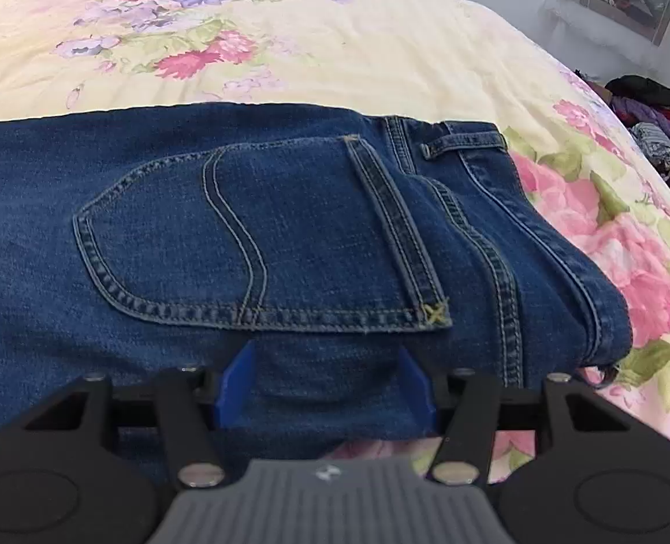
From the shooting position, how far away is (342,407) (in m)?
0.167

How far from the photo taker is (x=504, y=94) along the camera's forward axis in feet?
1.395

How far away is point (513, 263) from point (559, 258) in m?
0.037

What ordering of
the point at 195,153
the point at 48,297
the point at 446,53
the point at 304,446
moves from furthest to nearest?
the point at 446,53 → the point at 195,153 → the point at 48,297 → the point at 304,446

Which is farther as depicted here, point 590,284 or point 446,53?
point 446,53

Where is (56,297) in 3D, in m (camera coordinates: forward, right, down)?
(0.178, -0.134, 0.014)

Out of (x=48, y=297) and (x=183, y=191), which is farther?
(x=183, y=191)

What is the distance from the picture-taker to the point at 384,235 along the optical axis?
0.663 ft

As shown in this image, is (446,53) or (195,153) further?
(446,53)

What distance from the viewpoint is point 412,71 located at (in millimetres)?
423

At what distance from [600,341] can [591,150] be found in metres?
0.247

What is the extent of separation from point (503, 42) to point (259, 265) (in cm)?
61.3

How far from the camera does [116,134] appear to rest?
0.837 feet

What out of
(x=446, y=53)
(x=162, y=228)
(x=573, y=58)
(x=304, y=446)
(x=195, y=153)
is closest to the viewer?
(x=304, y=446)

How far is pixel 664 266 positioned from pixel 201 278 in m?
0.330

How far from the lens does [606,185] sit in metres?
0.313

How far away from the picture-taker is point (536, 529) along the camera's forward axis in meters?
0.044

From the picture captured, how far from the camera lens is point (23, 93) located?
1.034 feet

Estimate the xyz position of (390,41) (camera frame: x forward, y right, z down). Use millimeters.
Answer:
(477, 69, -283)

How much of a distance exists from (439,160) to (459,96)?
175 mm

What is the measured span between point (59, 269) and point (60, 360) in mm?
57

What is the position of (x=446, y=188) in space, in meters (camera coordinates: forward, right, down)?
(0.237, 0.064, -0.047)

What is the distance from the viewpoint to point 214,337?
17.5 centimetres
